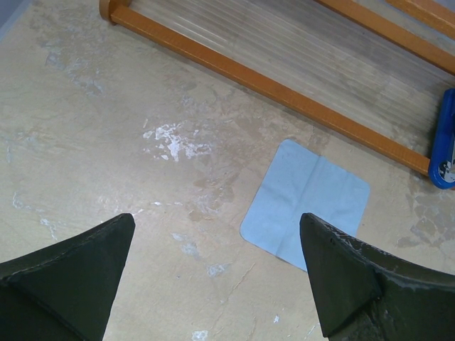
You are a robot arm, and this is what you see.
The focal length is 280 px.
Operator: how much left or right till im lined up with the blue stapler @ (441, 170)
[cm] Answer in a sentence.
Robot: The off-center distance of the blue stapler @ (441, 170) from the gripper centerline is 27.4 centimetres right.
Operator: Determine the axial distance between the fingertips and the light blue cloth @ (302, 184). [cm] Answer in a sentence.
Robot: Measured along the approach axis, the fingertips are short of the light blue cloth @ (302, 184) by 13.6 centimetres.
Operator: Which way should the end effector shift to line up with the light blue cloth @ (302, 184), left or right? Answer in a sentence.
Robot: To grasp the light blue cloth @ (302, 184), the jaws have to slide right.
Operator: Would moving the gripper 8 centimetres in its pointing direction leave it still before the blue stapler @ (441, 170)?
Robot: Yes
